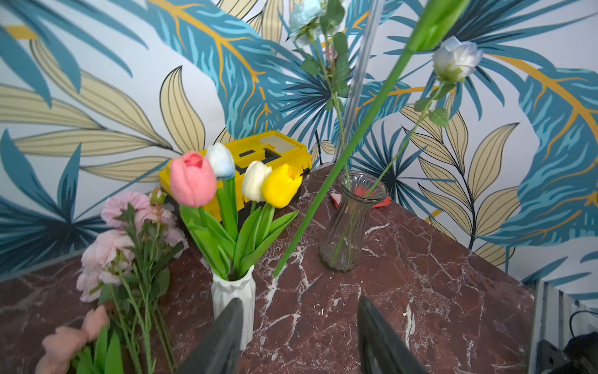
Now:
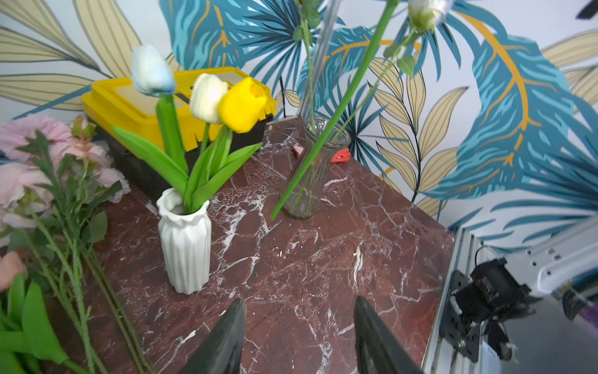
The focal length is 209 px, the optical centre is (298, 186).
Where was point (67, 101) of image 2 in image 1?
[149, 175]
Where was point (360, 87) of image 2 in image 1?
[394, 132]
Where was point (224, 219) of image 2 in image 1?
[267, 272]
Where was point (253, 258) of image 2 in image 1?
[295, 316]
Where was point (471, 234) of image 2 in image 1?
[558, 290]
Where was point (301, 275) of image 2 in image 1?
[345, 338]
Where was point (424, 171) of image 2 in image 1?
[480, 213]
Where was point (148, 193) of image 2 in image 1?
hidden
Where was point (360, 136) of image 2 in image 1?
[399, 178]
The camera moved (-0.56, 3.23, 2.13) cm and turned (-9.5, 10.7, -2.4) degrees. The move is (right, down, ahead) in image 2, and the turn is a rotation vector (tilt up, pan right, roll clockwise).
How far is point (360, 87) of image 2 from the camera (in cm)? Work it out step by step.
Same point in image 1: (394, 132)
Lens distortion: small, but non-square pixels can throw off triangulation
Depth by eye ≈ 77.6 cm
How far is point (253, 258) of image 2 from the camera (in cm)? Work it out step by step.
Same point in image 1: (295, 316)
Lens distortion: small, but non-square pixels can throw off triangulation
Depth by eye ≈ 41.8 cm
